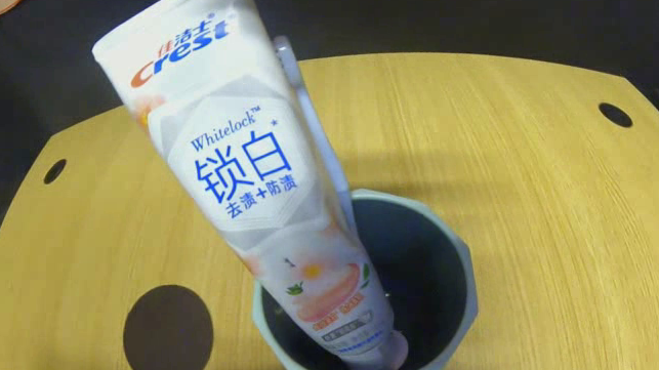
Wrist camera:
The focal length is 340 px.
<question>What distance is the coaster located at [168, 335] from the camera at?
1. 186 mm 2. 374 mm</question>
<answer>1</answer>
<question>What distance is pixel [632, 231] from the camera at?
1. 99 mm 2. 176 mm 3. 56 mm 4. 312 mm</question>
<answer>2</answer>
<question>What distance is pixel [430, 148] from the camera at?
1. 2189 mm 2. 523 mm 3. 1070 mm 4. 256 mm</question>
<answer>4</answer>
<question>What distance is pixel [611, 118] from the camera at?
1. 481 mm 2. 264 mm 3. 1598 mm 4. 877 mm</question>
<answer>2</answer>
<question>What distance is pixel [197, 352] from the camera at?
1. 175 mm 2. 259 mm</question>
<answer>1</answer>
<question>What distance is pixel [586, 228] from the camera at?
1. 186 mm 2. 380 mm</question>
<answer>1</answer>
